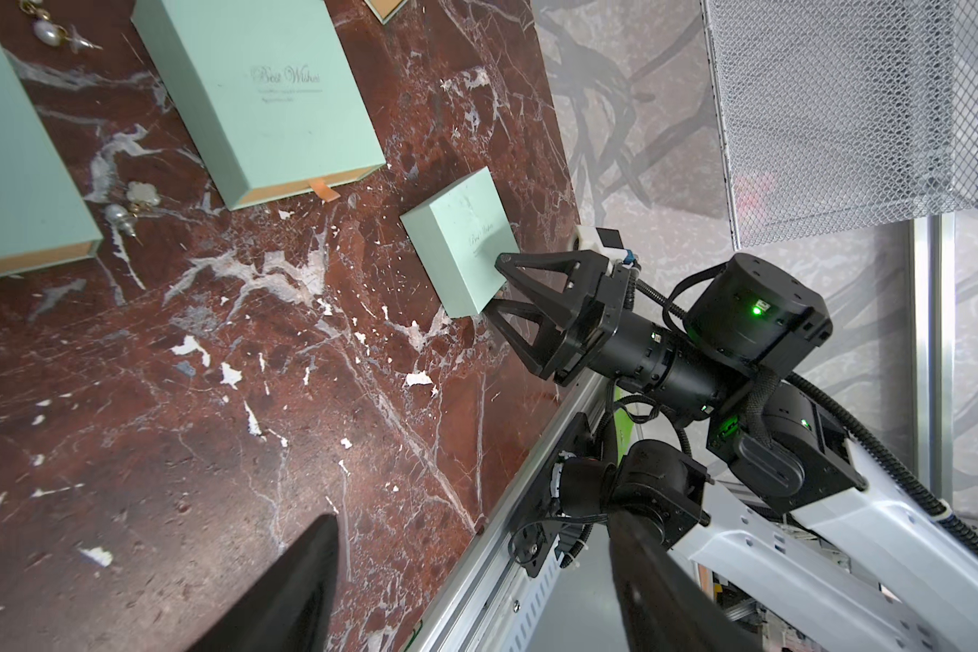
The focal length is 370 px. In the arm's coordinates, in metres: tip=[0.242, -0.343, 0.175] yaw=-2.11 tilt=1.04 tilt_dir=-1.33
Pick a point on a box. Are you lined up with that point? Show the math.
Box: at (253, 66)
Going straight down, the gripper lands at: (241, 463)
Gap right in the picture ≈ -0.026 m (measured parallel to the ground, though from here the point appears right of the landing spot)
Gap up in the picture ≈ 0.186 m
Picture right, in the arm's axes = (cos(yaw), sin(yaw)) = (cos(-2.11), sin(-2.11)) = (-0.513, -0.858)
Picture up, in the arm's axes = (-sin(yaw), cos(yaw)) = (0.858, -0.513)
Move = gap right × picture right + gap up × picture up = -0.026 × (-0.513, -0.858) + 0.186 × (0.858, -0.513) = (0.173, -0.073) m
New position = tip + move = (0.242, -0.343) + (0.173, -0.073) = (0.415, -0.416) m
Length of the move = √(0.173² + (-0.073)²) = 0.188 m
Lined up (within 0.02 m)? 0.188 ≥ 0.02, so no
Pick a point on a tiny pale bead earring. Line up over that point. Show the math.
Tiny pale bead earring: at (50, 32)
Going straight down, the gripper lands at: (241, 463)
Gap right in the picture ≈ -0.091 m
Gap up in the picture ≈ 0.173 m
Picture right, in the arm's axes = (cos(yaw), sin(yaw)) = (cos(-2.11), sin(-2.11)) = (-0.513, -0.858)
Picture up, in the arm's axes = (-sin(yaw), cos(yaw)) = (0.858, -0.513)
Move = gap right × picture right + gap up × picture up = -0.091 × (-0.513, -0.858) + 0.173 × (0.858, -0.513) = (0.195, -0.011) m
New position = tip + move = (0.242, -0.343) + (0.195, -0.011) = (0.437, -0.354) m
Length of the move = √(0.195² + (-0.011)²) = 0.195 m
Lined up before moving (within 0.02 m)? 0.195 ≥ 0.02, so no
